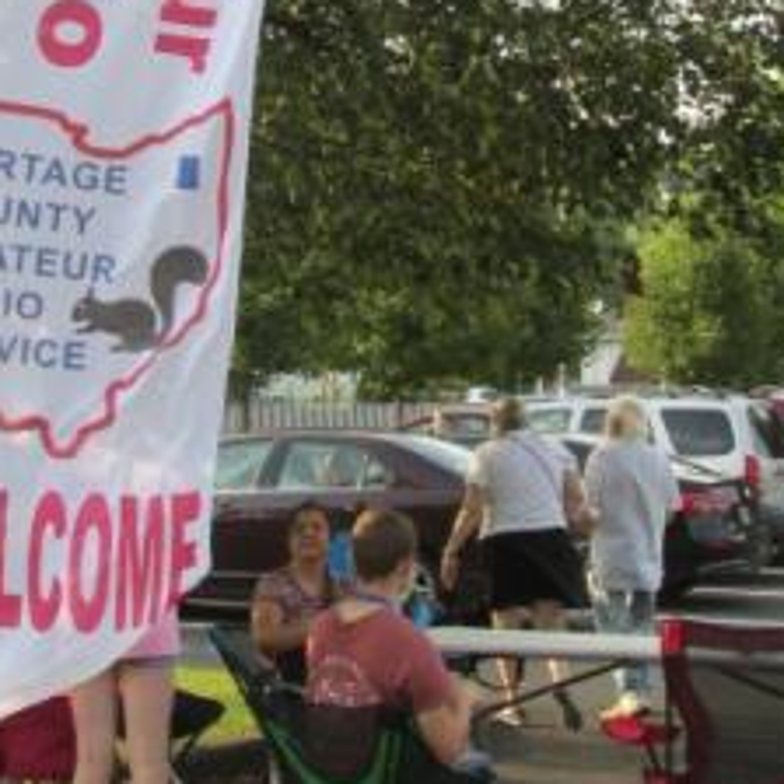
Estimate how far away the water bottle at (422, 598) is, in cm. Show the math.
Edges: (418, 570), (431, 626)
Physical span ≈ 28.3 cm
Apparent span = √((431 - 418)² + (626 - 570)²) = 57 px
Focal length ≈ 2240 px
Depth = focal length · physical span / apparent span = 2240 · 28.3 / 57 = 1112.1 cm
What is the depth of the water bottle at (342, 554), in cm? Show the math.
Edges: (341, 529), (340, 585)
Physical span ≈ 28.5 cm
Apparent span = √((341 - 340)² + (585 - 529)²) = 56 px
Depth = focal length · physical span / apparent span = 2240 · 28.5 / 56 = 1140.0 cm
